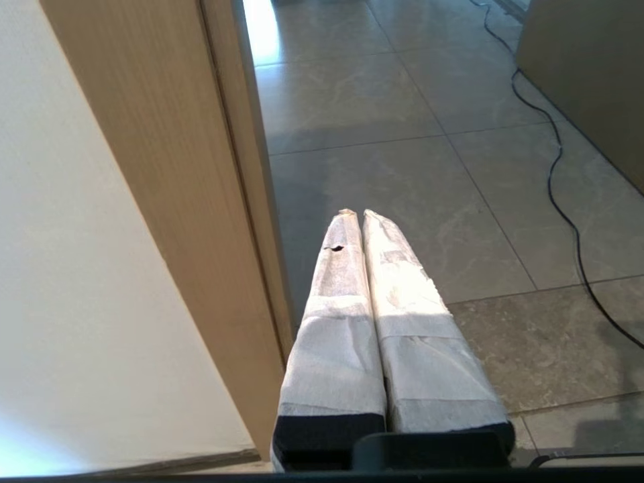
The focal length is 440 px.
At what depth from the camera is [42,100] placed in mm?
257

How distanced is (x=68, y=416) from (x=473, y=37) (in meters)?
1.946

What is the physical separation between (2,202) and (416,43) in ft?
6.004

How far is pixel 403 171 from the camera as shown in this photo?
48.84 inches

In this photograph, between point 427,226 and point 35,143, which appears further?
point 427,226

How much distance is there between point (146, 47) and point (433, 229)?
0.919 m

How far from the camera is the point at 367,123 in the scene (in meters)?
1.421

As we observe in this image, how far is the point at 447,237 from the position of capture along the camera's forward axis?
3.471 ft

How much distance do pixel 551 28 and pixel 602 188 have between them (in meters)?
0.588

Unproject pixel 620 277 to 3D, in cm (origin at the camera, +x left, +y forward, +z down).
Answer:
(-65.4, 95.4, 7.9)

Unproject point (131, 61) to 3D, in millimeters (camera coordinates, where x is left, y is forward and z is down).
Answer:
(105, 244, -100)

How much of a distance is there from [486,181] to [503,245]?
0.785 ft

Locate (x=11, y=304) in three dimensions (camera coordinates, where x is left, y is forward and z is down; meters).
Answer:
(0.273, 0.384, 0.055)

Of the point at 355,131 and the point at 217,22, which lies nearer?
the point at 217,22

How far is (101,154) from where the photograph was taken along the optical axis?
286 mm

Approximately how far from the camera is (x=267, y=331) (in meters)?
0.442

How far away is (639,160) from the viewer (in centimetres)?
112.1

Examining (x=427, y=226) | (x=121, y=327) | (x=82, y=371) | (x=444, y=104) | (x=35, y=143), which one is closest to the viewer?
(x=35, y=143)

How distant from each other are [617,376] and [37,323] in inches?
36.06

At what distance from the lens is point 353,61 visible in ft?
5.697

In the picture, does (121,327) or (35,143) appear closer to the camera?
(35,143)

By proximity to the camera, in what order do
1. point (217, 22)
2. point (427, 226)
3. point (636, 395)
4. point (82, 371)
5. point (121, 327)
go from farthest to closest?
point (427, 226), point (636, 395), point (82, 371), point (121, 327), point (217, 22)

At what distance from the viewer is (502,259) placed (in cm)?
100.4
